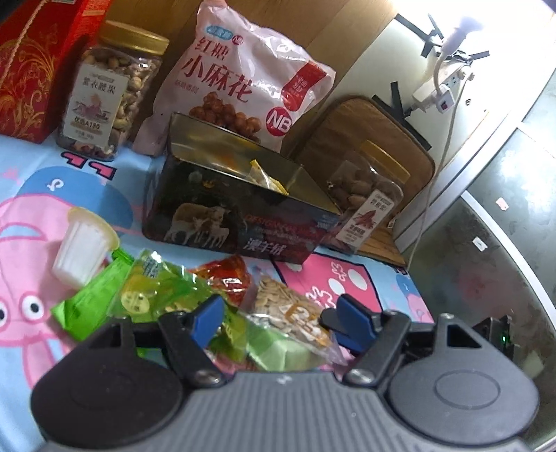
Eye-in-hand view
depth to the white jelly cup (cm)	12.8
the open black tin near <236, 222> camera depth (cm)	23.3
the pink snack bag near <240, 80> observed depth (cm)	27.2
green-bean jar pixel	Not in the image.
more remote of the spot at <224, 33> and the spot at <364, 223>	spot at <364, 223>
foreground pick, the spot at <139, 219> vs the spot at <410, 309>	spot at <139, 219>
